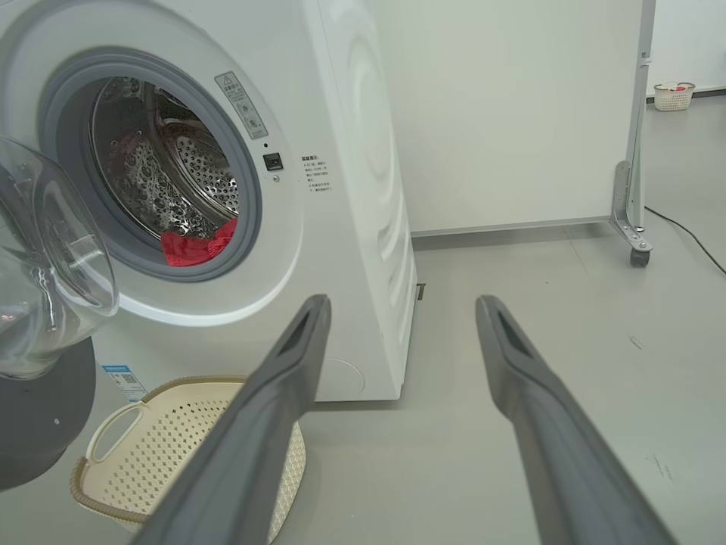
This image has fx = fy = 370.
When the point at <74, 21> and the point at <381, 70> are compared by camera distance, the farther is the point at <381, 70>.
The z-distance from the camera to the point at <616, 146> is 85.3 cm.
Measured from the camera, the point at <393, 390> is 61.7 cm away.
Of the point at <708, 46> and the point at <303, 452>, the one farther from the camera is the point at <708, 46>.
